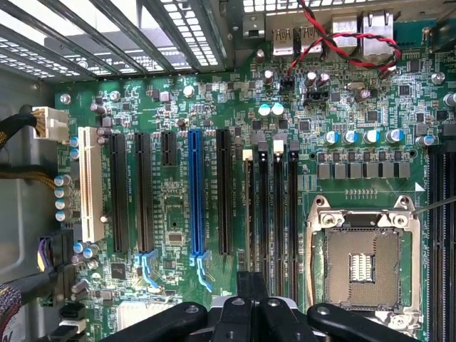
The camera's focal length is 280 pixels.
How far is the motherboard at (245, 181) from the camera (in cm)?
20.5
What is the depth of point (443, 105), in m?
0.187
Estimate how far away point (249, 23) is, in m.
0.174
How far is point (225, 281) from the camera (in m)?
0.211
